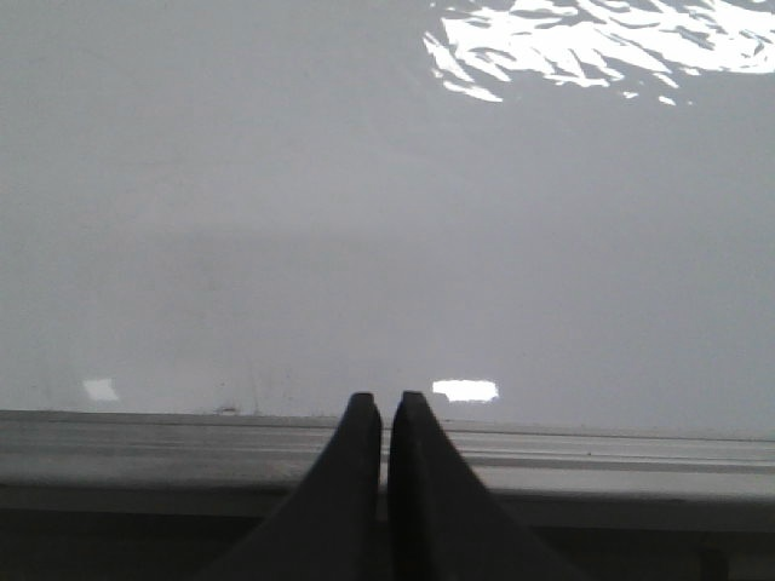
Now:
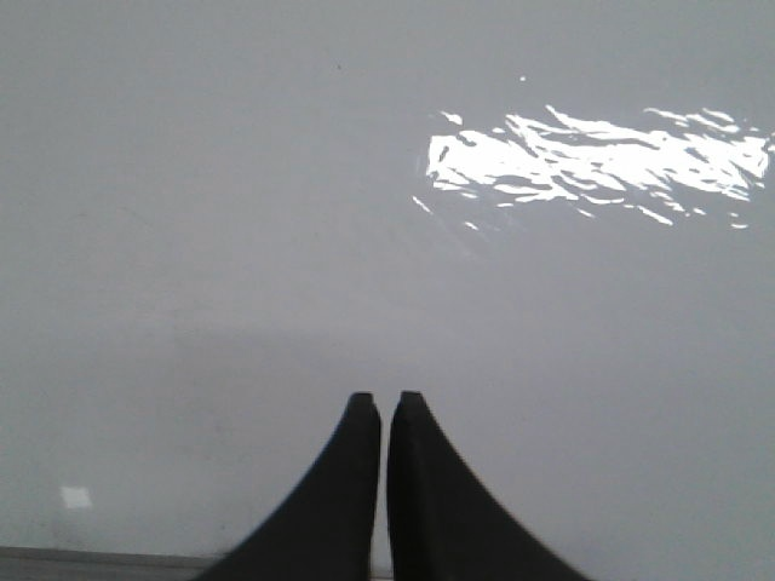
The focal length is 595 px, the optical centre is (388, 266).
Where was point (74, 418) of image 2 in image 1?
[57, 279]
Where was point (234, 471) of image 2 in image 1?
[230, 330]
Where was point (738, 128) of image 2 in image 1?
out of view
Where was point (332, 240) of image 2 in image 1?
[324, 79]
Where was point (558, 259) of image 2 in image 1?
[581, 93]
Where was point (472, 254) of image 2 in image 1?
[483, 91]
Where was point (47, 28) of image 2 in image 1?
out of view
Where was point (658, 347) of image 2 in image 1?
[689, 188]
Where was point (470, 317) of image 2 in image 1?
[480, 162]
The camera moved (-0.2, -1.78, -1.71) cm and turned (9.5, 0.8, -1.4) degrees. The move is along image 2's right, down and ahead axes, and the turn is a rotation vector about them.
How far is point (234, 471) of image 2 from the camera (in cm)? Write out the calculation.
In image 1: (230, 330)
Lens distortion: small
Corrected for the turn = (230, 330) rotated by (-9.5, -0.8, 1.4) degrees = (213, 429)
Parallax in y = 429 - 471 = -42 px
Pixels from centre = 429 - 266 = 163 px
Depth = (focal length × move down - pixels from centre × move ahead) / parallax = (595 × (-1.78) - 163 × (-1.71)) / (-42) = (-1059.1 - (-278.73)) / (-42) = -780.37 / (-42) = 18.6 cm
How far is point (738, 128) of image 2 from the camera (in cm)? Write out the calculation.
In image 1: out of view, so can't triangulate
Depth ≈ 21.9 cm
